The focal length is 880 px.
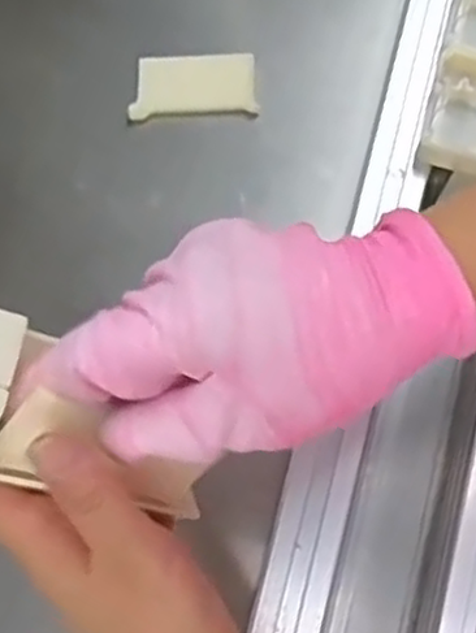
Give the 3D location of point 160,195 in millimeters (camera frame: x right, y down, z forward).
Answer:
(-47, -75, 558)

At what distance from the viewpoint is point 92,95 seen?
1.892 ft

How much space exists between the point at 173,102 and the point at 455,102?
0.715 feet

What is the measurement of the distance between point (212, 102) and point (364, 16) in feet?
0.376

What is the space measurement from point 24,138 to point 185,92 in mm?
107

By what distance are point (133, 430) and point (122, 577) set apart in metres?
0.046

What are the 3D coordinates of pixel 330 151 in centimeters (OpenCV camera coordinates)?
(5.8, -10.2, 54.3)

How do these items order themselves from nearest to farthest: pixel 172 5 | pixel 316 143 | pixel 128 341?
pixel 128 341, pixel 316 143, pixel 172 5

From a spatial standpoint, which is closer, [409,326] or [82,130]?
[409,326]

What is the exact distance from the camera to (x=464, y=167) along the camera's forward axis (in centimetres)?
39.3

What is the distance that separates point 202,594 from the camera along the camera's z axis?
0.295 metres

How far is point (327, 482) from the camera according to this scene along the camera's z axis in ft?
1.234

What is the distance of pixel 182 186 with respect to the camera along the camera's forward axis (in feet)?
1.829

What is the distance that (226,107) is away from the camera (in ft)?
1.846

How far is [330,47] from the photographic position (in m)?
0.572

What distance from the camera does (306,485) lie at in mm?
375

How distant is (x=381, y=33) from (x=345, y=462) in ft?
1.010

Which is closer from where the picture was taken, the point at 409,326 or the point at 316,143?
the point at 409,326

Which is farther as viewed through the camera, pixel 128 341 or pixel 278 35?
pixel 278 35

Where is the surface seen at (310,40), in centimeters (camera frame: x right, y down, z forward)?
(4.8, -18.0, 57.8)

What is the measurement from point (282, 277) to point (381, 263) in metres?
0.037

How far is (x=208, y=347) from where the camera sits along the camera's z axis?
0.261m

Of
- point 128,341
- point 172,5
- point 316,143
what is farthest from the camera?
point 172,5
